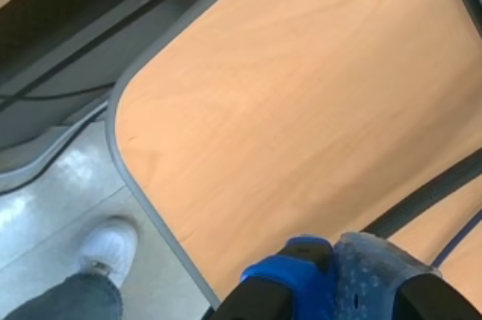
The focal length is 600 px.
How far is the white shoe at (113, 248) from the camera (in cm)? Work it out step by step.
True size ≈ 9.7 cm
Edge pixels: (87, 237), (134, 258)
Size in the image = √((134 − 87)² + (258 − 237)²) = 51 px
Depth = focal length × true size / size in the image = 600 × 9.7 / 51 = 114.1 cm
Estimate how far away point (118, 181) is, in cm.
117.4
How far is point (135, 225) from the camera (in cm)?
119.1
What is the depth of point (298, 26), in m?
0.366
